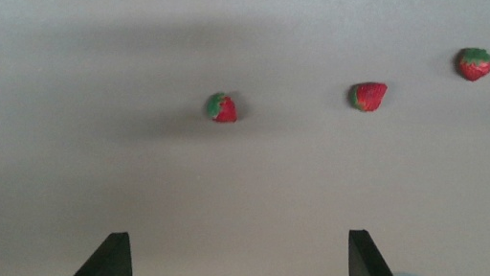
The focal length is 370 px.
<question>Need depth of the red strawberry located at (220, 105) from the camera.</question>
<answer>40.2 cm.</answer>
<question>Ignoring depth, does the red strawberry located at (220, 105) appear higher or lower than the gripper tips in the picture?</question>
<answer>Higher.</answer>
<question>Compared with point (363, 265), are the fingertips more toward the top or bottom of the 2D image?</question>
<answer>Top.</answer>
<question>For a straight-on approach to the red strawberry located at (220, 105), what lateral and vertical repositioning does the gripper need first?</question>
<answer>Left by 3.5 cm / up by 2.8 cm.</answer>
